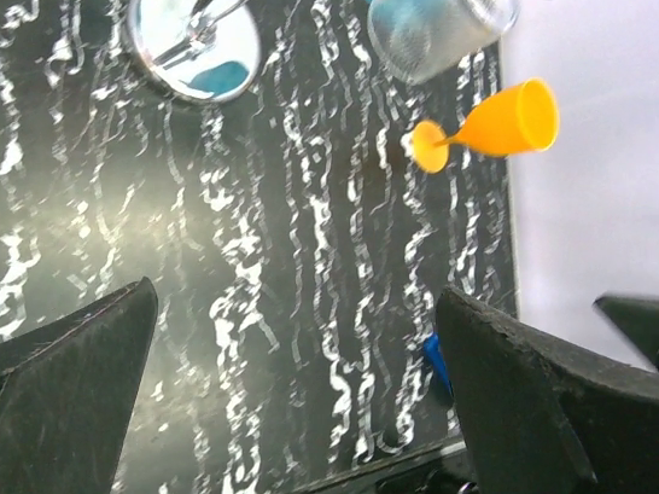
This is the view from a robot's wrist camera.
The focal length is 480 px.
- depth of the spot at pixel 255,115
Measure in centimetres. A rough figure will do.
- 52 centimetres
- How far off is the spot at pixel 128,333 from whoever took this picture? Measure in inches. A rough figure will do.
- 5 inches
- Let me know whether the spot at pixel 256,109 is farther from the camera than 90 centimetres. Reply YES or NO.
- NO
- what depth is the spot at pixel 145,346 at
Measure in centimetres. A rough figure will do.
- 14 centimetres
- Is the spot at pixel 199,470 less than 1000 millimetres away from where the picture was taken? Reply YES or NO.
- YES
